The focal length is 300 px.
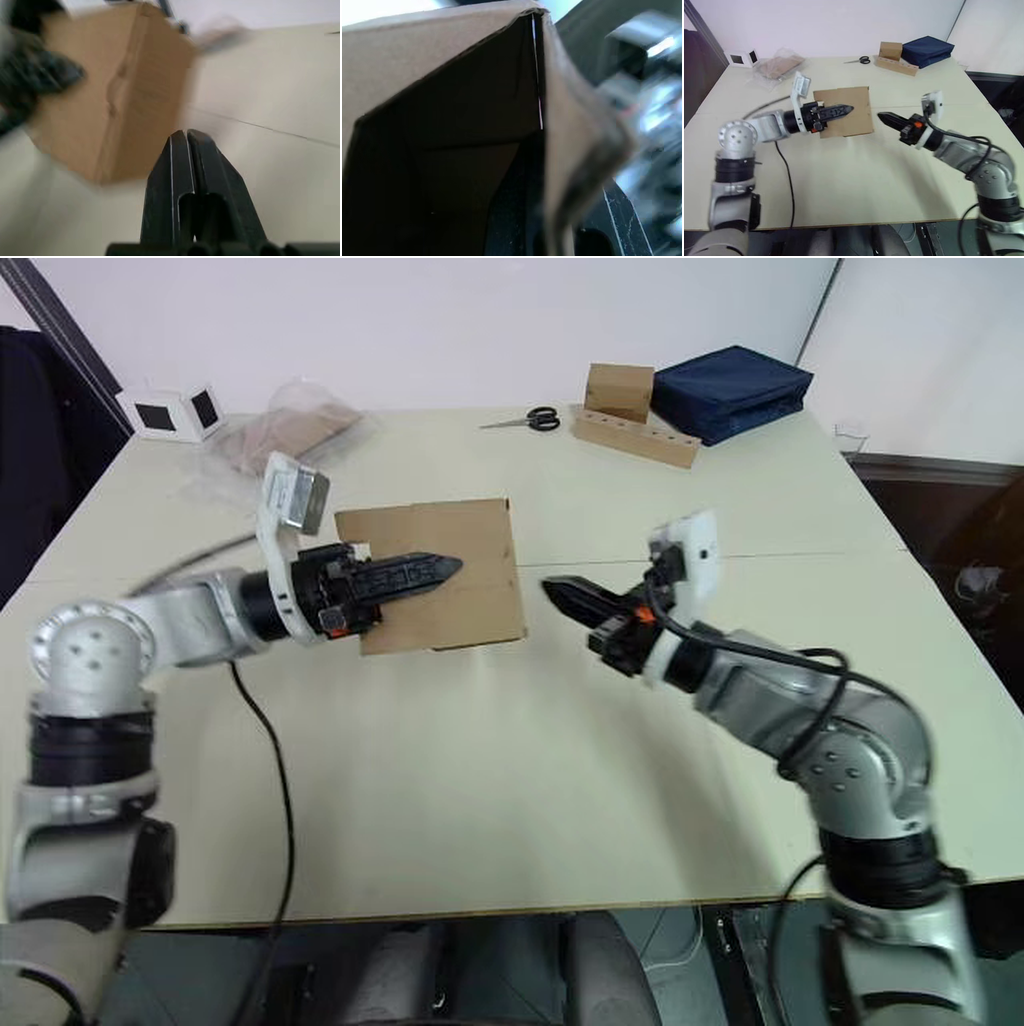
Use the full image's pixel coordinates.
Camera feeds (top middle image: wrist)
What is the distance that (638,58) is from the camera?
199mm

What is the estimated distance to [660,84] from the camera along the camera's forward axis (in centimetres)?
20.6

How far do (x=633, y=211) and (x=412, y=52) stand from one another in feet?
0.191

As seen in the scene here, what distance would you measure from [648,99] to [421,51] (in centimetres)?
19.0

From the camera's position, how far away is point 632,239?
0.200 ft

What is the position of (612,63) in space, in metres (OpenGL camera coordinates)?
(0.079, 0.050, -0.226)

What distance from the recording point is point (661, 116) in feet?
0.726

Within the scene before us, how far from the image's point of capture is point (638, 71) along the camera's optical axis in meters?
0.203

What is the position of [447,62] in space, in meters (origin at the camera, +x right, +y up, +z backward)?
(-0.012, 0.012, -0.056)

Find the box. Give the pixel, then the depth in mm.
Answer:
(430, 70), 56 mm

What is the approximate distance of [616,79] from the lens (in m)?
0.221

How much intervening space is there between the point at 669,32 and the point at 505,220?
0.627 feet

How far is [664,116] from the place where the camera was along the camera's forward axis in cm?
22.2

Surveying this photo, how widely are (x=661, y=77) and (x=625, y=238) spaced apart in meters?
0.175

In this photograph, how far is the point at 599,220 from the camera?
6.4cm
